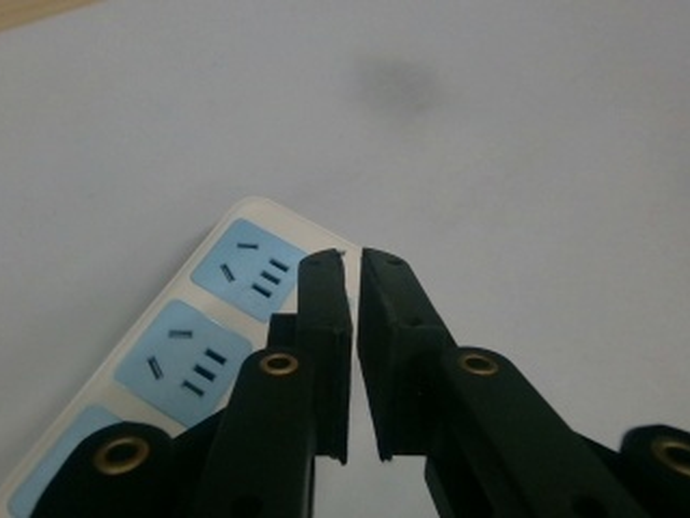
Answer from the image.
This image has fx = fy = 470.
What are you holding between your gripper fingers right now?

Nothing that I can see.

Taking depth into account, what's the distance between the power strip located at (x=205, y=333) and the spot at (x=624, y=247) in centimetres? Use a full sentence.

The segment joining the power strip located at (x=205, y=333) and the spot at (x=624, y=247) has a length of 22.4 cm.

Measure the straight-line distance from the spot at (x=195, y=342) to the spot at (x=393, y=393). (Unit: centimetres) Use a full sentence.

The actual distance between the spot at (x=195, y=342) and the spot at (x=393, y=393) is close to 9.5 cm.

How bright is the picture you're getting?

The picture is rather dim, with soft, greyish lighting.

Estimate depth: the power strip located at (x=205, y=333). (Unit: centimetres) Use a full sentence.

Relative to the camera, the power strip located at (x=205, y=333) sits at a depth of 15.7 cm.

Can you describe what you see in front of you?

A white power strip with light blue socket panels lies on a pale, plain surface. My black gripper fingers, with brass-colored rings at their joints, reach in from the bottom of the view and cover part of the strip. A bit of tan, wood-like material shows in the top left corner.

